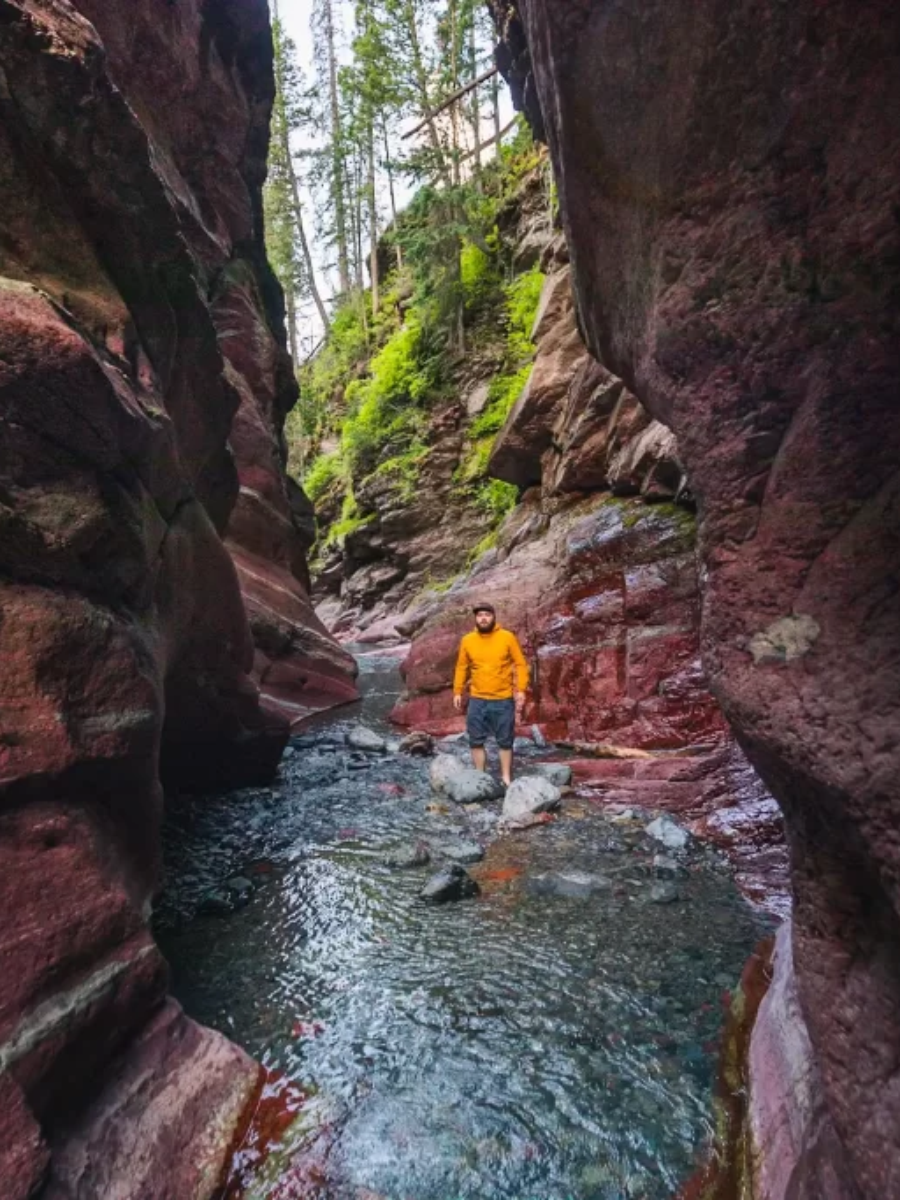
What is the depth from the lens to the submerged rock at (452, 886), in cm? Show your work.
Edge pixels: (419, 895), (477, 883)
Actual span across the line of sight ≈ 40.1 cm
Span in pixels = sqrt((477 - 419)^2 + (895 - 883)^2) = 59 px
Focal length ≈ 670 px
Depth = focal length * actual span / span in pixels = 670 * 40.1 / 59 = 455.4 cm
